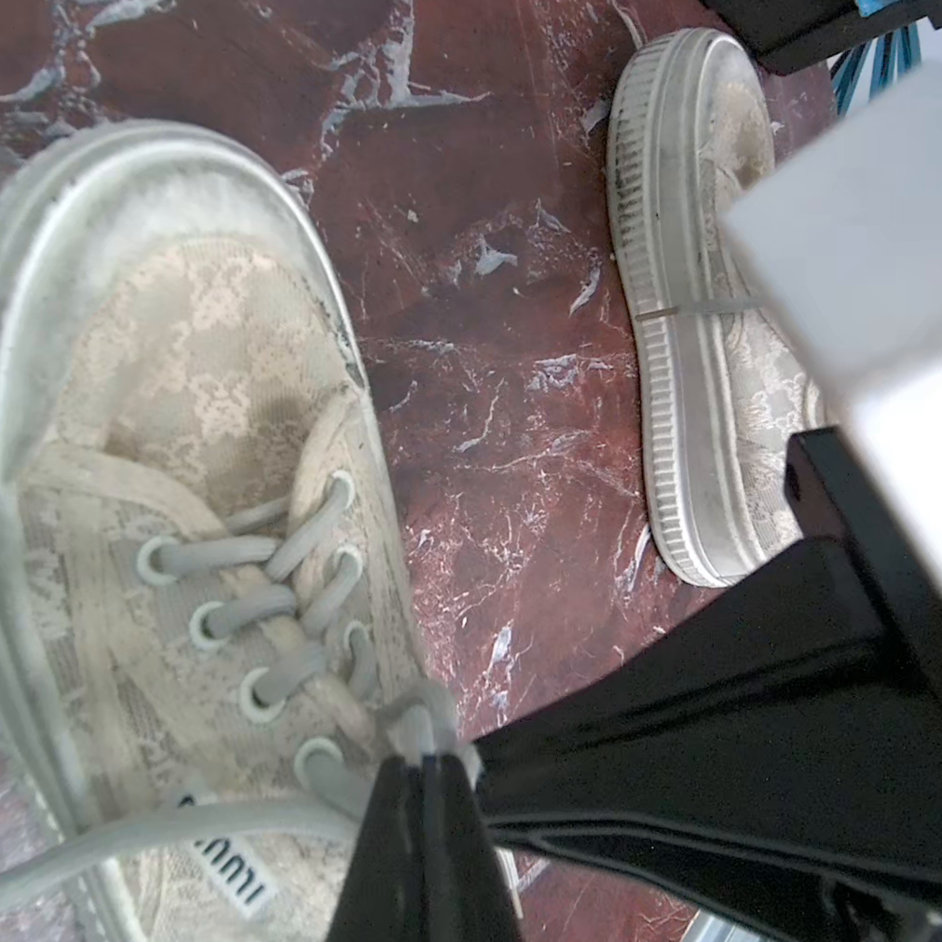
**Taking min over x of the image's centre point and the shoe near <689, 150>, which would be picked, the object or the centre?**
the centre

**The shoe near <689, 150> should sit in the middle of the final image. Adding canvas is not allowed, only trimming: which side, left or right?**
left

